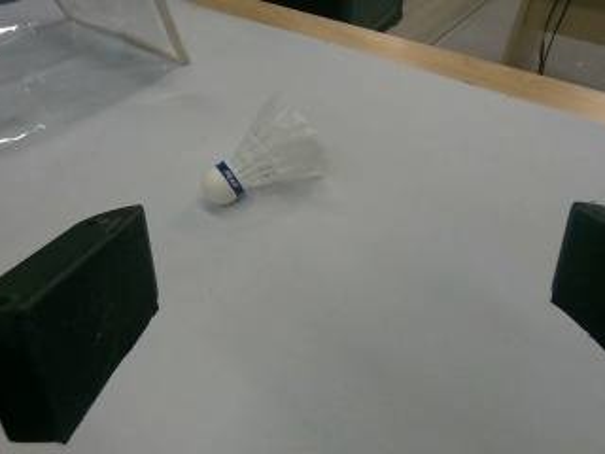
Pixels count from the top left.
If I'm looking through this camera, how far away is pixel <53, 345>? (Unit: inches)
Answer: 2.4 in
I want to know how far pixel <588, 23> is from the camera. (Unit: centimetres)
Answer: 127.4 cm
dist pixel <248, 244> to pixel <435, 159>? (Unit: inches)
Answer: 6.2 in
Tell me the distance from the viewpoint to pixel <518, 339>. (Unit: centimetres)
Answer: 21.1 cm
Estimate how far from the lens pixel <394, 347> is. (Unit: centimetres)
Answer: 21.1 cm
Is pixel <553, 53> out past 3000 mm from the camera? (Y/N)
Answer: N
